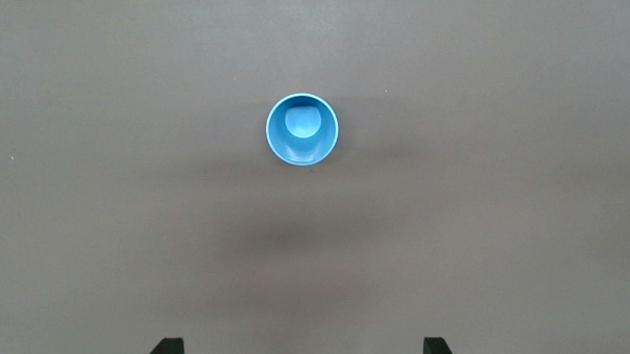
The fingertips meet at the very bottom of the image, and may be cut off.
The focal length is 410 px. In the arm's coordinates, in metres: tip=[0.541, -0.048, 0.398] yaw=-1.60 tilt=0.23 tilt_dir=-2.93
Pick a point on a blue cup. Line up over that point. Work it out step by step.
Blue cup: pixel (303, 126)
Going straight down, the gripper lands at: (305, 152)
Gap right in the image ~ -0.003 m
Gap up in the image ~ 0.031 m
Image right, in the arm's axes = (cos(yaw), sin(yaw)) = (cos(-1.60), sin(-1.60)) = (-0.029, -1.000)
Image up, in the arm's axes = (-sin(yaw), cos(yaw)) = (1.000, -0.029)
Move = gap right * image right + gap up * image up = -0.003 * (-0.029, -1.000) + 0.031 * (1.000, -0.029) = (0.031, 0.002) m
Goal = tip + move = (0.541, -0.048) + (0.031, 0.002) = (0.572, -0.046) m
Length of the move = sqrt(0.031**2 + 0.002**2) = 0.031 m
Lined up before the move (within 0.02 m)? 0.031 >= 0.02, so no
